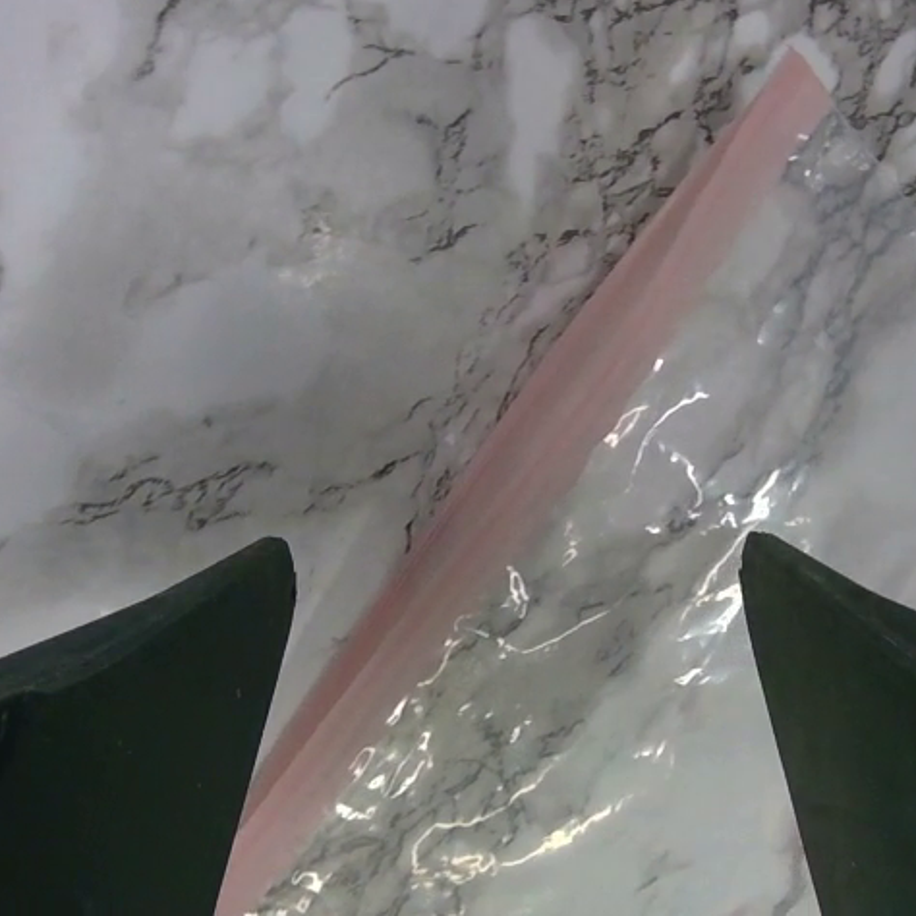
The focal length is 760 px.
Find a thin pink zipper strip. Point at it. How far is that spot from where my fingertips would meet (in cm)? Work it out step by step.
Where the fingertips would meet: pixel (515, 556), depth ≈ 14.9 cm
Thin pink zipper strip: pixel (569, 404), depth ≈ 18.9 cm
Forward = object depth - fingertip depth = 18.9 - 14.9 = 4.0 cm
Right of the fingertips ≈ 1.2 cm
Down from the fingertips ≈ -3.2 cm
Straight-line distance = √(forward² + right² + down²) = √(4.0² + 1.2² + (-3.2)²) = 5.3 cm
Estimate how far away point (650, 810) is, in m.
0.214
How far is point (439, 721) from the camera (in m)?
0.190
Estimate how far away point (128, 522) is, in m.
0.161
